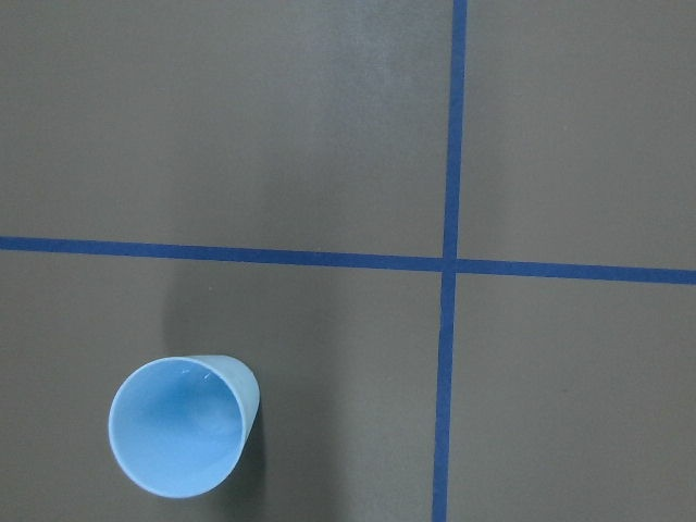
point <500, 319> depth (from camera) = 36.0 centimeters.
point <204, 295> depth (from camera) = 36.9 centimeters.
point <268, 209> depth (from camera) = 36.7 centimeters.
point <635, 348> depth (from camera) = 35.6 centimeters.
